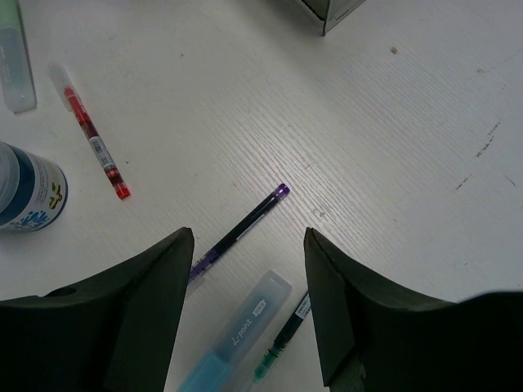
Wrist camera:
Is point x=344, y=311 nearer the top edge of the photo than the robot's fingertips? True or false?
False.
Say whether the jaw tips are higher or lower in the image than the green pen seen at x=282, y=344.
In the image, the jaw tips appear higher than the green pen seen at x=282, y=344.
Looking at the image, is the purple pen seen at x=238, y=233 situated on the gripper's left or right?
It's left for the purple pen seen at x=238, y=233.
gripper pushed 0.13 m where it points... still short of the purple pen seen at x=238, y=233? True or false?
false
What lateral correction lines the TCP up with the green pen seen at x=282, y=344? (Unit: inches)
About 0.9 in to the right, I think.
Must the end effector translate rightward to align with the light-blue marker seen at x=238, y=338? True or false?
false
